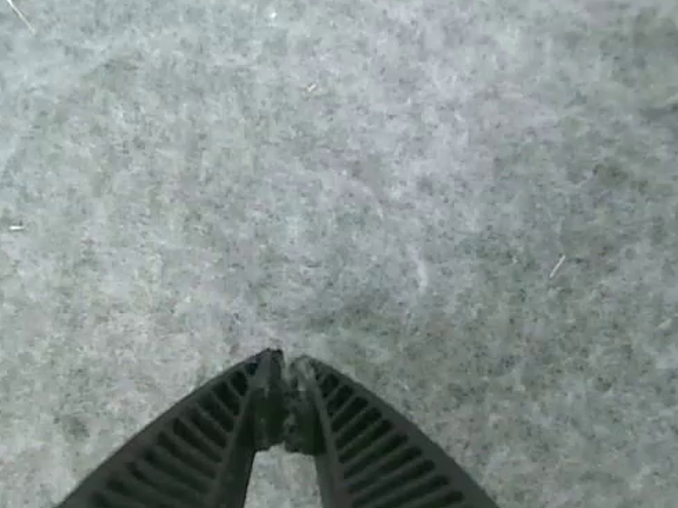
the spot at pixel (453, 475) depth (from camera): 3.6 inches
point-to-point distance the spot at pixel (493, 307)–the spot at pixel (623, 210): 1.4 inches
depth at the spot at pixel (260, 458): 5.1 inches
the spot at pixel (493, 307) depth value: 5.3 inches
